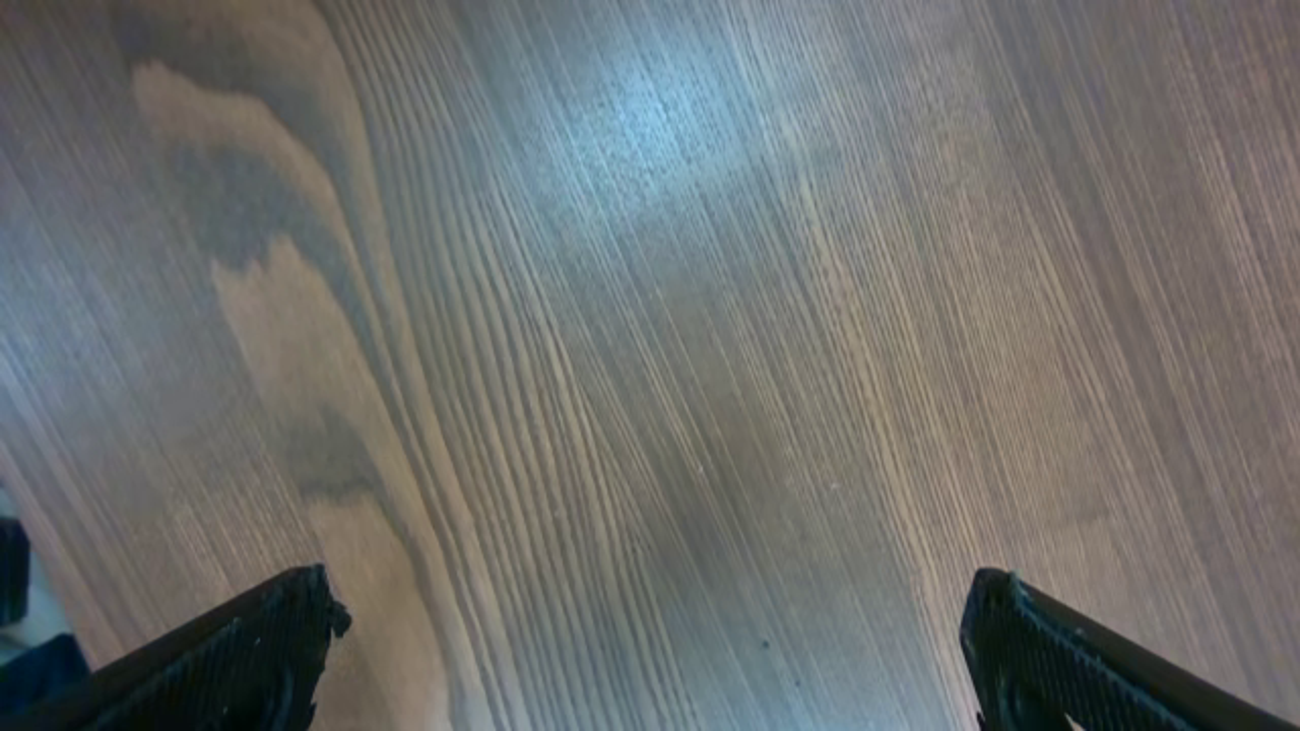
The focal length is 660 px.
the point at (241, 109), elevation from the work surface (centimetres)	0
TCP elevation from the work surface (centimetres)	23
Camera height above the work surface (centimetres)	32
